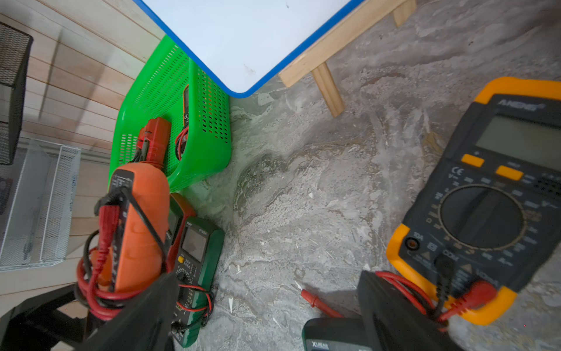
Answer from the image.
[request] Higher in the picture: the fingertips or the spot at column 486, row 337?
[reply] The fingertips.
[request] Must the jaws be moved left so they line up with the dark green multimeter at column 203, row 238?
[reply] Yep.
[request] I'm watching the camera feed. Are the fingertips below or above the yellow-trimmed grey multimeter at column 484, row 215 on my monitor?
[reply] Below.
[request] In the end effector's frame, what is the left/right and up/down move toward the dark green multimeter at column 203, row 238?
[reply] 108mm left, 142mm down.
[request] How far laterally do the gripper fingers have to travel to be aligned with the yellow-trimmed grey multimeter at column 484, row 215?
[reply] 135mm right.
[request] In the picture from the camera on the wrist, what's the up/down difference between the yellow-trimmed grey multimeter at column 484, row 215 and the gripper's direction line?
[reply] 11mm up.
